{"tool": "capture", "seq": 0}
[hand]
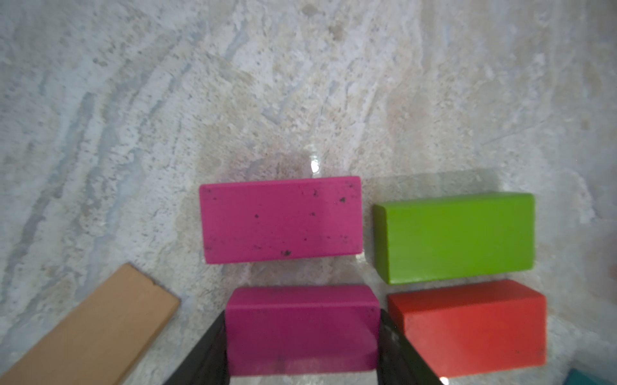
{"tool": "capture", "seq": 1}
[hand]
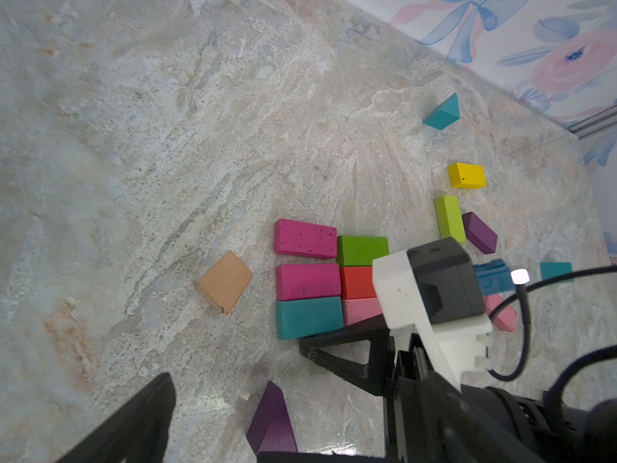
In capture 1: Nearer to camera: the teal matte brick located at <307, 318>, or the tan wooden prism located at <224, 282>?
the tan wooden prism
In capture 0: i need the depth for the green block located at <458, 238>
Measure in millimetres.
The depth is 85mm.
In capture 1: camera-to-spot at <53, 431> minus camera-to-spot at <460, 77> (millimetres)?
Roughly -309mm.
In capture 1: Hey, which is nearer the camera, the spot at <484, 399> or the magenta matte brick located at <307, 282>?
The spot at <484, 399> is nearer the lens.
